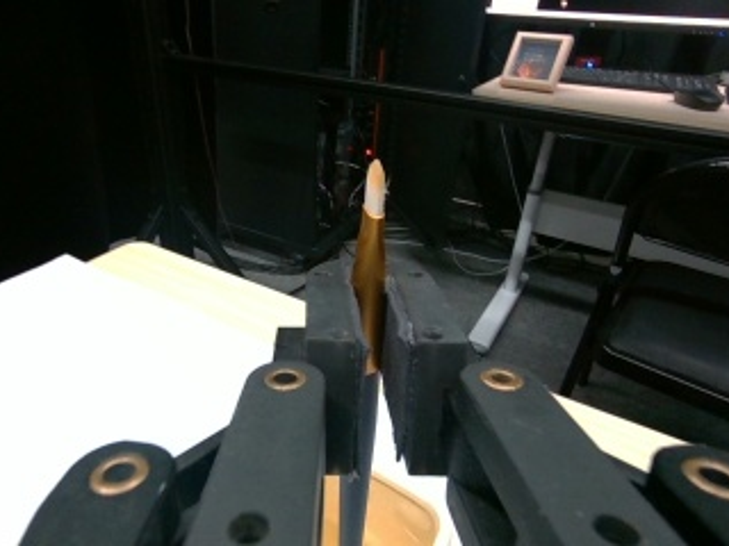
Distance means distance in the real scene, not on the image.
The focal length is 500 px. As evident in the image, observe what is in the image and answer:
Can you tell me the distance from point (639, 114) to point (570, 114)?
0.17 m

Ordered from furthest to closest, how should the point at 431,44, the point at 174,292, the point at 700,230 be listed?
the point at 431,44 → the point at 700,230 → the point at 174,292

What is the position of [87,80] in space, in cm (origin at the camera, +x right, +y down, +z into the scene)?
(-79.1, -55.2, 134.3)

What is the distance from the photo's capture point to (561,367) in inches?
56.65

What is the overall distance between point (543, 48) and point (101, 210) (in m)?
1.32

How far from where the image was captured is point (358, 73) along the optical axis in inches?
78.11

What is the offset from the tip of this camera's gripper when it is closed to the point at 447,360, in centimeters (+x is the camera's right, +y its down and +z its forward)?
(1.4, 0.7, -3.6)

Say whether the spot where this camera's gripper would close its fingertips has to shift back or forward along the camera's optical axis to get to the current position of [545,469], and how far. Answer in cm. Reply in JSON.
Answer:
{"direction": "back", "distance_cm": 5.7}

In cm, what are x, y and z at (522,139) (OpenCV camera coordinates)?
(57.1, -48.5, 185.4)

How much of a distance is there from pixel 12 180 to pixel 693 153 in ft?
4.87

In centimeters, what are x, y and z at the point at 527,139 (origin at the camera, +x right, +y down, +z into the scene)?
(58.7, -48.4, 185.2)

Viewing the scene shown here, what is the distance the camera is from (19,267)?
1.27 meters

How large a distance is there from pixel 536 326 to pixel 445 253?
52.2 centimetres

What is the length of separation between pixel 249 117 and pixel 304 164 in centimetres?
22.7

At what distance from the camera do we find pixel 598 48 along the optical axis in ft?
5.06

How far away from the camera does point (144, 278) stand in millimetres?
569

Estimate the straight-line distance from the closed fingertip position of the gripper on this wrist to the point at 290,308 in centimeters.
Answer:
43.5

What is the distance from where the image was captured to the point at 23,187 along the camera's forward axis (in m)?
1.23

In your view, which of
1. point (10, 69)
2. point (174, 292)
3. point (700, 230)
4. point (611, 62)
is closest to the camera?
point (174, 292)

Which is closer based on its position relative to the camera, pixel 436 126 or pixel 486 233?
pixel 436 126

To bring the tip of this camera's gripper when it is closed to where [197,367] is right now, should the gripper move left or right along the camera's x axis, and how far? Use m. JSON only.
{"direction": "left", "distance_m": 0.145}

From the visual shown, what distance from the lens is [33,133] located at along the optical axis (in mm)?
1220

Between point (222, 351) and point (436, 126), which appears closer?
point (222, 351)

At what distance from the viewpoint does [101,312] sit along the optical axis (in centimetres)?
47.7

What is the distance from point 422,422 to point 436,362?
10mm

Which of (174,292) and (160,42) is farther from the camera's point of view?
(160,42)

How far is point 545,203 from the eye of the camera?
1.58 m
